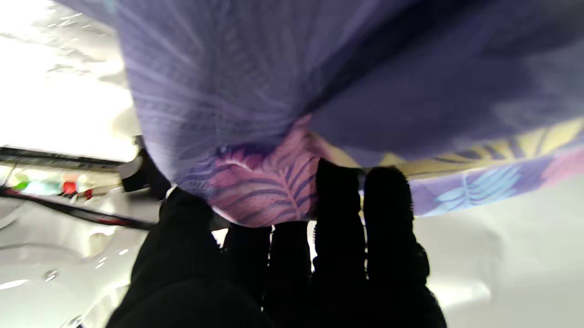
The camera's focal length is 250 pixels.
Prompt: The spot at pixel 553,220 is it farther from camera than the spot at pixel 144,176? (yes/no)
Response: Yes

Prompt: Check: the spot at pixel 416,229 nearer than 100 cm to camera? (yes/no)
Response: Yes

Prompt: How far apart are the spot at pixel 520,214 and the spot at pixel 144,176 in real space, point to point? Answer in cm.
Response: Roughly 71.2 cm

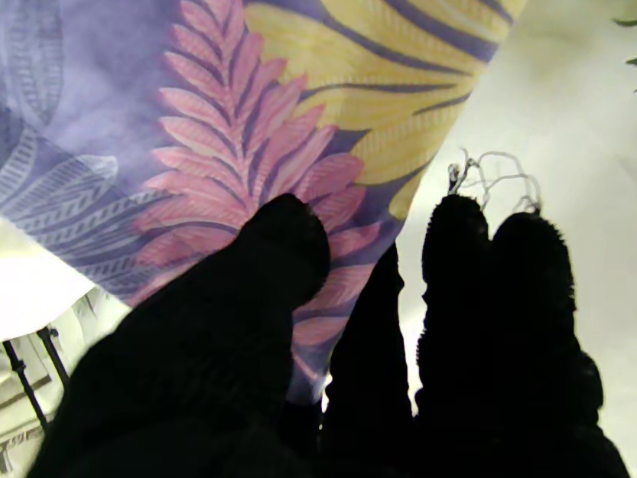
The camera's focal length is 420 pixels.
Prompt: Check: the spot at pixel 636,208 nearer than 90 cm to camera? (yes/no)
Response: Yes

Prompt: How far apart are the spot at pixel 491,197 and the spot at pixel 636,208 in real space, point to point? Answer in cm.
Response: Roughly 20.2 cm

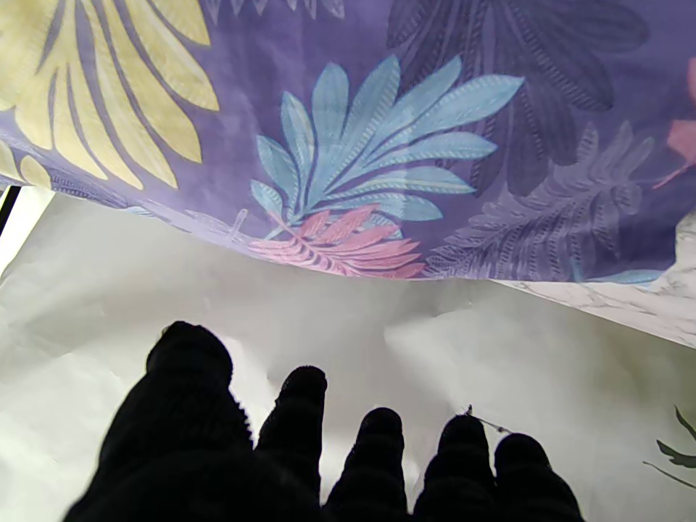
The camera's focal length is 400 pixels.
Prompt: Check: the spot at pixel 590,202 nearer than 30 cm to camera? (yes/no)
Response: Yes

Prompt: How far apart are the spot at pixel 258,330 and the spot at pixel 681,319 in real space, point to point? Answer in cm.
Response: Roughly 59.3 cm

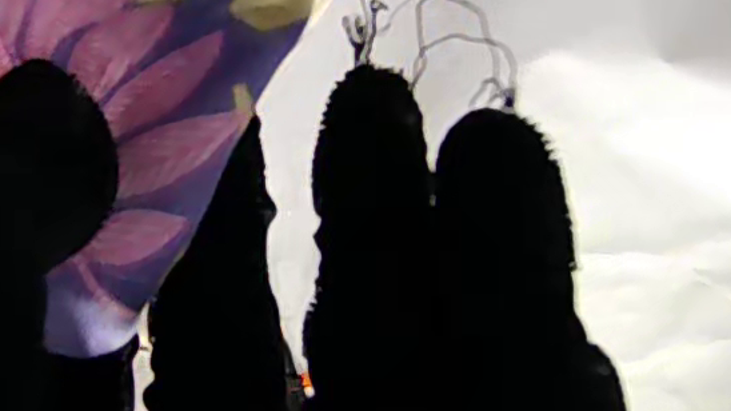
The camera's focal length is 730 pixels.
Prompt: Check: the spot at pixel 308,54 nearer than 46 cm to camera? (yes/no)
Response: No

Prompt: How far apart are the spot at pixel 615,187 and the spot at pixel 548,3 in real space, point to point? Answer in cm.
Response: Roughly 18.0 cm

